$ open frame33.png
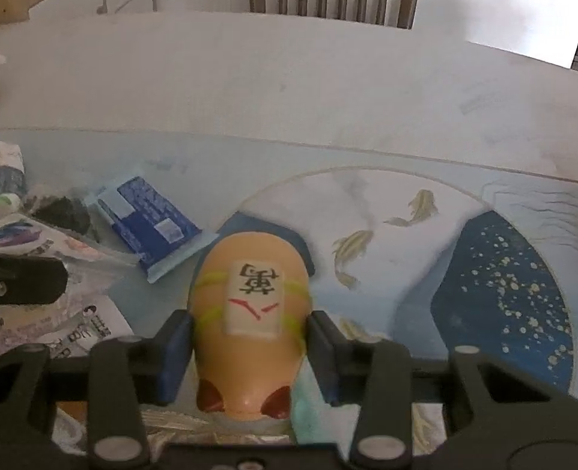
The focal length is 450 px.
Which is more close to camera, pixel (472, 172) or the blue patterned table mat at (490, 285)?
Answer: When pixel (472, 172) and the blue patterned table mat at (490, 285) are compared by distance to the camera, the closer is the blue patterned table mat at (490, 285).
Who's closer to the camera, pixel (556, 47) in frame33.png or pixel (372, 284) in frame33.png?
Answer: Of the two, pixel (556, 47) in frame33.png and pixel (372, 284) in frame33.png, the one nearest the camera is pixel (372, 284) in frame33.png.
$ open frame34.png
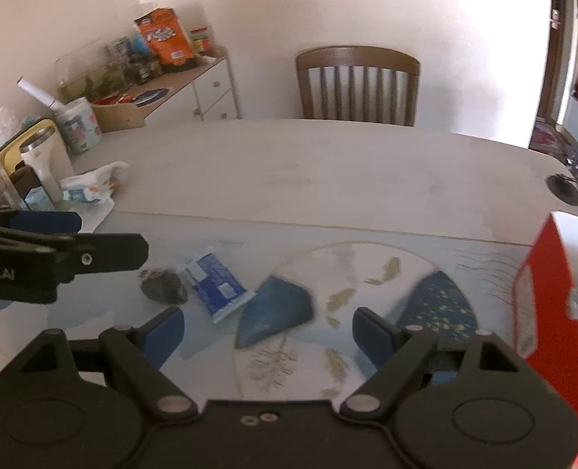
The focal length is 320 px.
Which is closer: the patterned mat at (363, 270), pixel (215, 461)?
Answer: Between the patterned mat at (363, 270) and pixel (215, 461), the one closer to the camera is pixel (215, 461).
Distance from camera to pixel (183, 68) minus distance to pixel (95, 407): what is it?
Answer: The difference in camera distance, pixel (183, 68) minus pixel (95, 407), is 946 millimeters.
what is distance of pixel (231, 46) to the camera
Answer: The distance from the camera to pixel (231, 46) comes out to 1105 millimeters.
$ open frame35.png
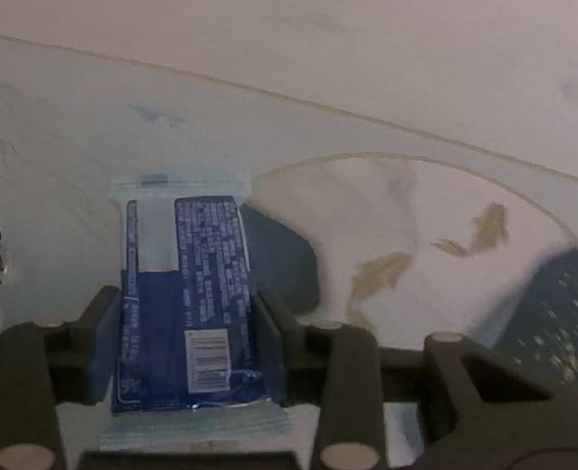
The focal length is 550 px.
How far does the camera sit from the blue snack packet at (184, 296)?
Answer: The blue snack packet at (184, 296) sits 143 millimeters from the camera.
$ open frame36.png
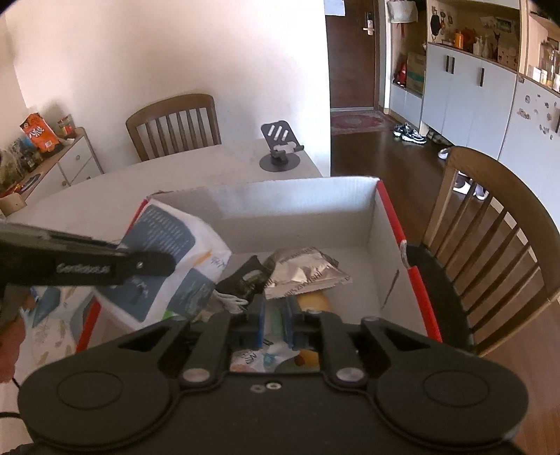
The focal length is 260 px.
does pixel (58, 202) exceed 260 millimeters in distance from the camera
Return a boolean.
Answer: True
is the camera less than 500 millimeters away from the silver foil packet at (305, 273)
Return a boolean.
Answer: True
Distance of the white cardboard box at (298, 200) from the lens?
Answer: The range from the camera to the white cardboard box at (298, 200) is 290 millimeters.
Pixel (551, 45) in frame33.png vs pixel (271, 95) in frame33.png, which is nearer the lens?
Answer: Pixel (551, 45) in frame33.png and pixel (271, 95) in frame33.png differ in depth, and the closer of them is pixel (271, 95) in frame33.png.
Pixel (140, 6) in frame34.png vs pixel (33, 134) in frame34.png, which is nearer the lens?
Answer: Looking at pixel (140, 6) in frame34.png and pixel (33, 134) in frame34.png, what sits nearer the lens is pixel (33, 134) in frame34.png.
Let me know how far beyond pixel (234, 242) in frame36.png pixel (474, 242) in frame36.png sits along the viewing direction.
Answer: The depth of pixel (474, 242) in frame36.png exceeds that of pixel (234, 242) in frame36.png by 821 millimeters.
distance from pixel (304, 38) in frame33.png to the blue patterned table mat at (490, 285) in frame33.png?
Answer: Going straight from pixel (304, 38) in frame33.png to the blue patterned table mat at (490, 285) in frame33.png covers 379 millimeters.
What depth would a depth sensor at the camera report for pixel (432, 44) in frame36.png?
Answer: The estimated depth of pixel (432, 44) in frame36.png from the camera is 1403 millimeters.
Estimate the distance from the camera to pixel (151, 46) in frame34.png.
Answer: The estimated depth of pixel (151, 46) in frame34.png from the camera is 946 millimeters.
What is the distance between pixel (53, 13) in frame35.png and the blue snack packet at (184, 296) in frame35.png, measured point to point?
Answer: From pixel (53, 13) in frame35.png to the blue snack packet at (184, 296) in frame35.png it is 317 millimeters.
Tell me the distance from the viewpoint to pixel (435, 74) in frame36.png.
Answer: The camera depth at pixel (435, 74) in frame36.png is 1545 millimeters.
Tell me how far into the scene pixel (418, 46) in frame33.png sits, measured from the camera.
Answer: Pixel (418, 46) in frame33.png appears at a camera distance of 522 millimeters.
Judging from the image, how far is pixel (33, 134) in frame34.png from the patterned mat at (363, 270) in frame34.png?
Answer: distance from pixel (33, 134) in frame34.png to the patterned mat at (363, 270) in frame34.png is roughly 683 millimeters
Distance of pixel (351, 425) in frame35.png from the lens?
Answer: Measured from the camera, pixel (351, 425) in frame35.png is 69 millimeters away.
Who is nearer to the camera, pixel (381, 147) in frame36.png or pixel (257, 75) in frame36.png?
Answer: Depth-wise, of pixel (381, 147) in frame36.png and pixel (257, 75) in frame36.png, the nearer is pixel (257, 75) in frame36.png.
